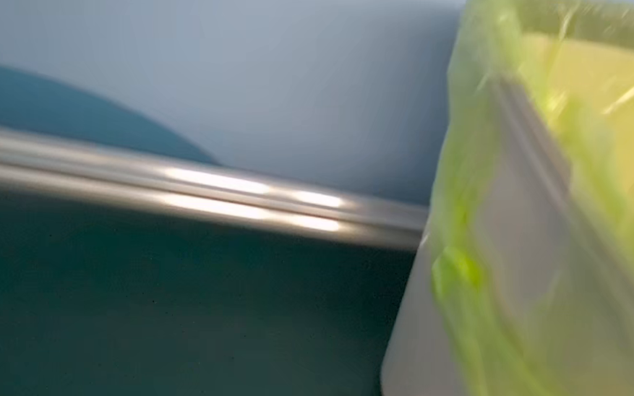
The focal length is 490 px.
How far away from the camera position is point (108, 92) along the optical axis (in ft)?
1.394

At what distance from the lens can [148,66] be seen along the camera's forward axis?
40.9 centimetres

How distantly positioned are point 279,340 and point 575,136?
325 millimetres

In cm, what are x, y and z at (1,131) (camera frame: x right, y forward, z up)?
(-22.4, 43.5, 3.7)

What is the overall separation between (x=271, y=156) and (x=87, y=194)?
143mm

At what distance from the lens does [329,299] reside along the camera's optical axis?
1.542ft

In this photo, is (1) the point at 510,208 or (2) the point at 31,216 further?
(2) the point at 31,216

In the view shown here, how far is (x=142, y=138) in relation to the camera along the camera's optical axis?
17.81 inches

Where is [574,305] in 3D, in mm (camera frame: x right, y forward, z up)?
(91, 155, -34)

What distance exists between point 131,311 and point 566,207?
378 mm

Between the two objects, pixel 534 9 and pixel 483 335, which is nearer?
pixel 483 335

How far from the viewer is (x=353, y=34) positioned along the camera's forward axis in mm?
382

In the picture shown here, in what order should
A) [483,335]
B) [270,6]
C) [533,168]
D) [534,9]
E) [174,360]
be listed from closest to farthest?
[533,168]
[483,335]
[534,9]
[270,6]
[174,360]

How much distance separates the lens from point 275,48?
39.5cm

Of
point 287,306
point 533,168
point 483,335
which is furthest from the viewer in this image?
point 287,306

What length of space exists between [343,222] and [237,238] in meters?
0.119

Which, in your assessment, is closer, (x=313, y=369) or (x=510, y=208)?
(x=510, y=208)

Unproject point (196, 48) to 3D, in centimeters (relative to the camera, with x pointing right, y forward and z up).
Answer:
(-7.8, 39.8, 9.2)

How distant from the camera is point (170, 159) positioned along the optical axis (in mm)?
441

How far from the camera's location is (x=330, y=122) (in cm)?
43.2

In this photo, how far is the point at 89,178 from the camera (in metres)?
0.432

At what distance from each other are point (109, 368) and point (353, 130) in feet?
0.863

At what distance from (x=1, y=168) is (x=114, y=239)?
93 mm
